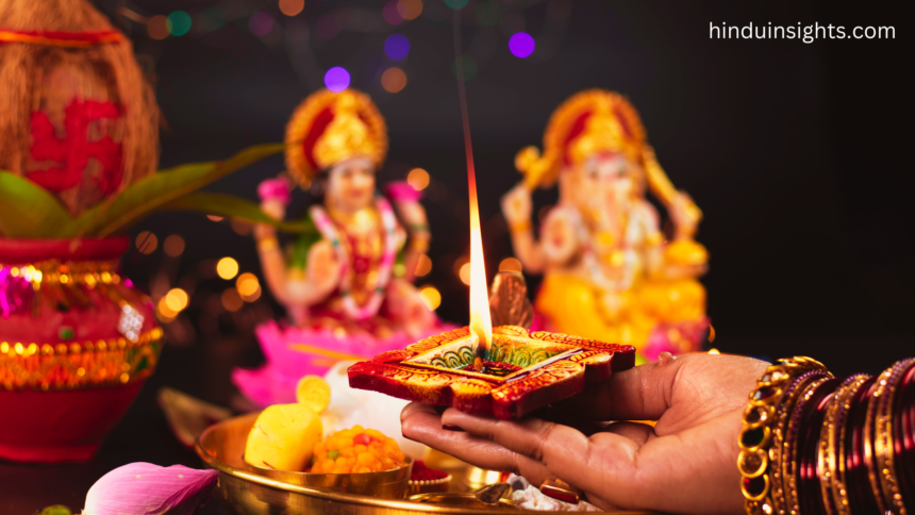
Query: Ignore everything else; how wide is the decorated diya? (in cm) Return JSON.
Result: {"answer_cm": 11.9}
